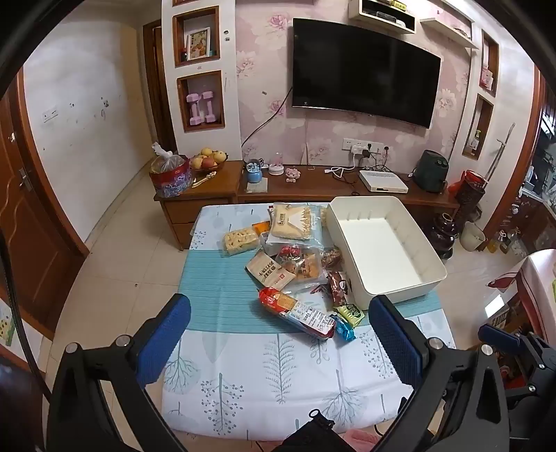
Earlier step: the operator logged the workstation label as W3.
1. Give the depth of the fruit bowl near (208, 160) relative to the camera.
I'd say 1149 millimeters.
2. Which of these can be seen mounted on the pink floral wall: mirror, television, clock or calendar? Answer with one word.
Television
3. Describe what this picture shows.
A robot's gripper is held over a table with a patterned cloth, a white bin and assorted packets, in a room with wooden furniture and shelves.
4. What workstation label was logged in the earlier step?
Workstation W3
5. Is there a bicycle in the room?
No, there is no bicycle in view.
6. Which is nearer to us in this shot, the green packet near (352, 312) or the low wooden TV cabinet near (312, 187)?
The green packet sits closer.
